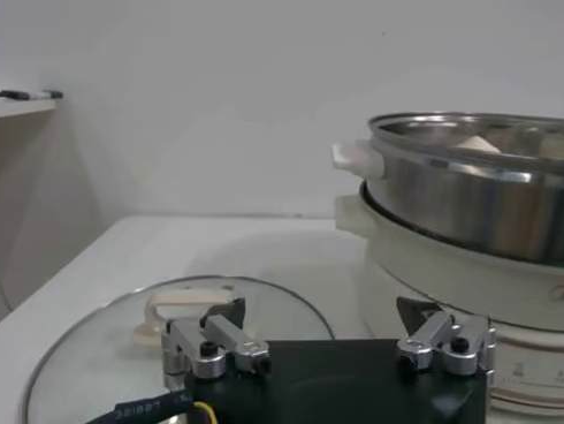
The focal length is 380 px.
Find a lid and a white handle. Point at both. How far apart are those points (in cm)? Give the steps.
Lid: pixel (98, 370), depth ≈ 35.5 cm
White handle: pixel (357, 158), depth ≈ 34.9 cm
Offset across the image ≈ 31.5 cm
Depth offset = 35.5 - 34.9 = 0.6 cm
Total distance = √(offset across the image² + depth offset²) = √(31.5² + 0.6²) = 31.5 cm
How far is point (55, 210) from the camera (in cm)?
72.1
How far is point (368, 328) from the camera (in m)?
0.42
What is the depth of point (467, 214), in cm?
27.7
